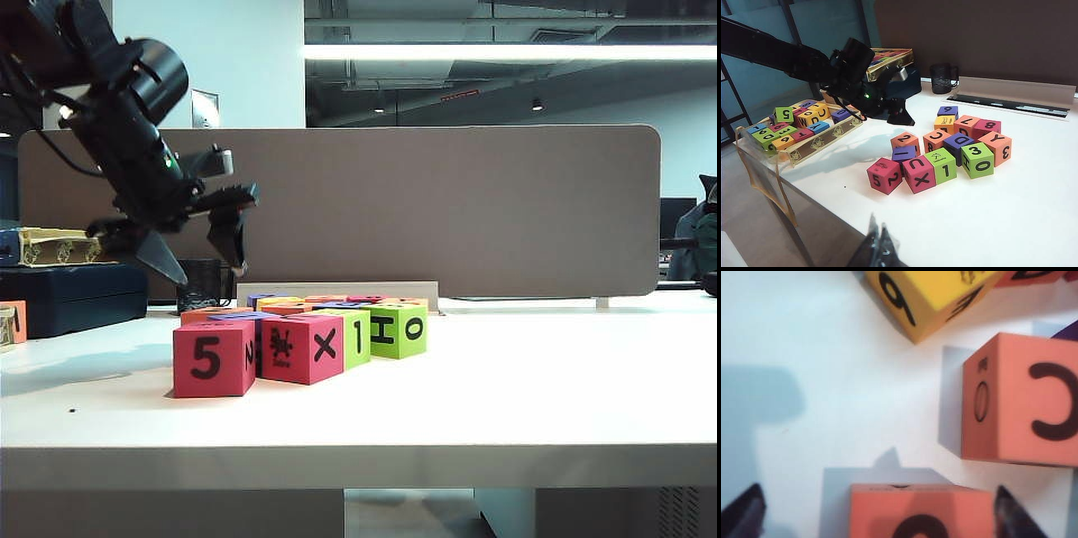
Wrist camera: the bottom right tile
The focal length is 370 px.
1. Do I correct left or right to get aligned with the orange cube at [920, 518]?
right
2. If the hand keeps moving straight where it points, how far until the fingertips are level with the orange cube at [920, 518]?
0.7in
